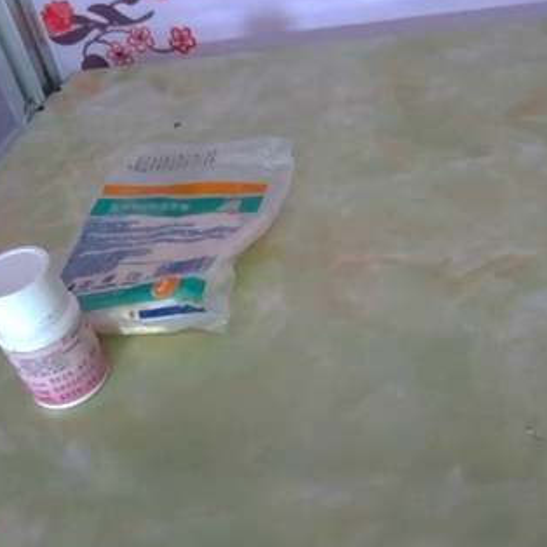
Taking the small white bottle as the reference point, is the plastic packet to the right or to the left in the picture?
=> right
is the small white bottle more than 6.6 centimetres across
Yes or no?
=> no
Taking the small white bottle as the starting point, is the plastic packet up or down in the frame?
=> up
